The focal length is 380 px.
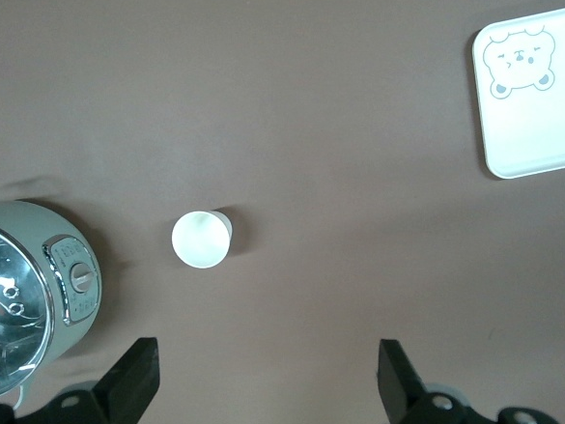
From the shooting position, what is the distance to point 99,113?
1.848ft

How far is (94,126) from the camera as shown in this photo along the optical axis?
566mm

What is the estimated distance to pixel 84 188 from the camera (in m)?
0.58

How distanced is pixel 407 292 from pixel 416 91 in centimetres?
30.5

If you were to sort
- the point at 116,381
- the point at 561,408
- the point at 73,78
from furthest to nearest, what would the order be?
the point at 561,408
the point at 73,78
the point at 116,381

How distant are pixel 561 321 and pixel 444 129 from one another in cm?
36.2

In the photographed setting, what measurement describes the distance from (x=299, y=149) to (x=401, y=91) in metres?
0.17

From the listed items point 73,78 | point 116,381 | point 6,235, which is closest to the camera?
point 116,381

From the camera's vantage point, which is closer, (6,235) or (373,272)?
(6,235)

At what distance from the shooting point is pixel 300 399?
61.1 cm

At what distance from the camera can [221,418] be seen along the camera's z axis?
0.62 meters

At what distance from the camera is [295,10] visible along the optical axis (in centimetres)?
53.5

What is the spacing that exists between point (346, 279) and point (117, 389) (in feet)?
1.61

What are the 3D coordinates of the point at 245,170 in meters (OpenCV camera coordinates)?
(-0.055, -0.062, 0.567)

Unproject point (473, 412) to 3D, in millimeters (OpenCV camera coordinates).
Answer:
(54, 57, 103)

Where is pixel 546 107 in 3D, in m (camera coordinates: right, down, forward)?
(0.387, -0.153, 0.538)

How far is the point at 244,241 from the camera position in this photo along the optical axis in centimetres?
58.2

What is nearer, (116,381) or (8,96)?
(116,381)

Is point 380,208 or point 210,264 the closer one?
point 210,264

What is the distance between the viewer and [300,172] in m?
0.56

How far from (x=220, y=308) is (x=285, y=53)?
40.0 cm

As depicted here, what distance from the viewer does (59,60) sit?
1.821 feet

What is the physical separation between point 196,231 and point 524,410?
1.536ft
